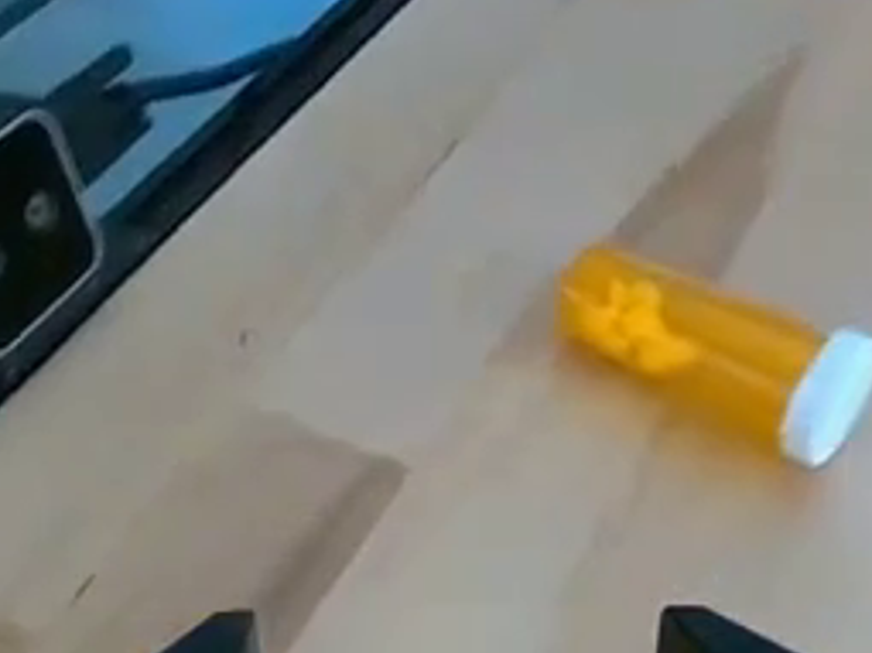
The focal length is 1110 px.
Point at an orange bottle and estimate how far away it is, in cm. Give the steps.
Pixel: (771, 374)
Endpoints: (559, 303), (863, 410)
Size in pixels = √((863 - 559)² + (410 - 303)²) = 322 px
Actual size ≈ 6.5 cm
Distance from the camera = focal length × actual size / size in pixels = 1110 × 6.5 / 322 = 22.4 cm
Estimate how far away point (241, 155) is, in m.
0.308
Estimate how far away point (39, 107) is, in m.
0.238
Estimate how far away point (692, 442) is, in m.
0.227
